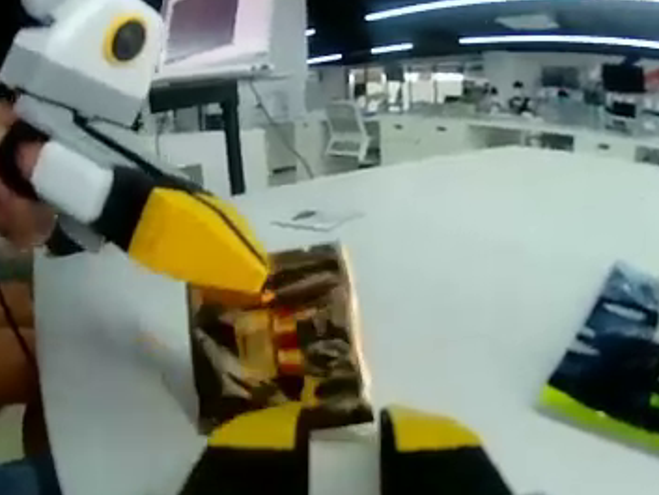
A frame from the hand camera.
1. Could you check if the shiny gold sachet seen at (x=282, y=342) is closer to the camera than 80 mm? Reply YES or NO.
NO
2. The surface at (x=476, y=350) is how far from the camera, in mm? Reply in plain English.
The camera is 172 mm from the surface at (x=476, y=350).
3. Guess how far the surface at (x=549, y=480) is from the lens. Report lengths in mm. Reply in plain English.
The surface at (x=549, y=480) sits about 96 mm away.
